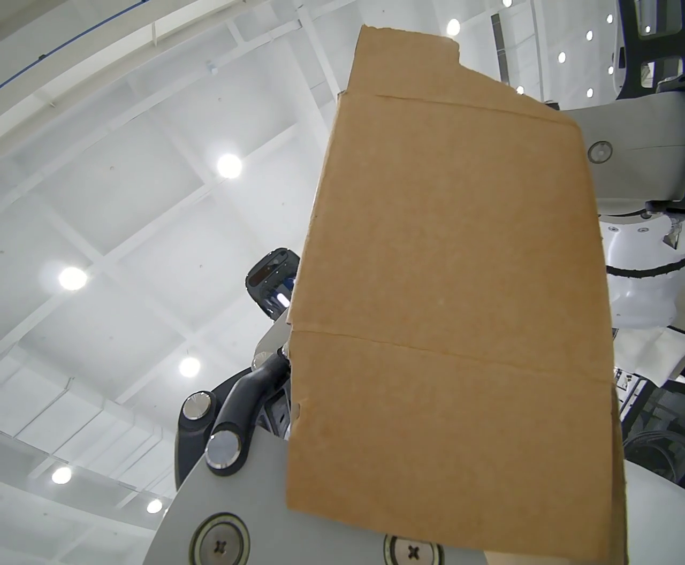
Checking: how far is point x=159, y=503 from my camera right now? (in feet) Reply in plain English.
Point x=159, y=503 lies at roughly 11.3 feet from the camera.
